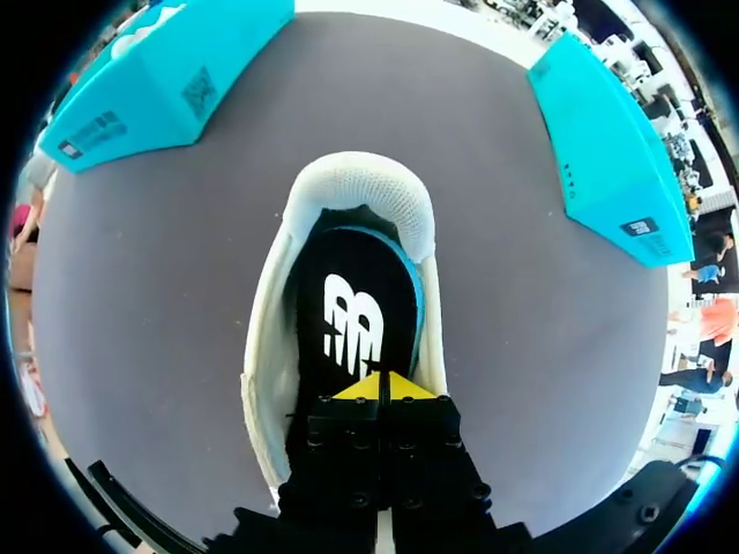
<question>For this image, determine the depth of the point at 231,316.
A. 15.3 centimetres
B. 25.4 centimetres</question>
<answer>A</answer>
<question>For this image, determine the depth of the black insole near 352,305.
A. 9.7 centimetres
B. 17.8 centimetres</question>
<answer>A</answer>
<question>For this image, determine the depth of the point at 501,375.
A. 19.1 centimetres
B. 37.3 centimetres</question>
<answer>A</answer>
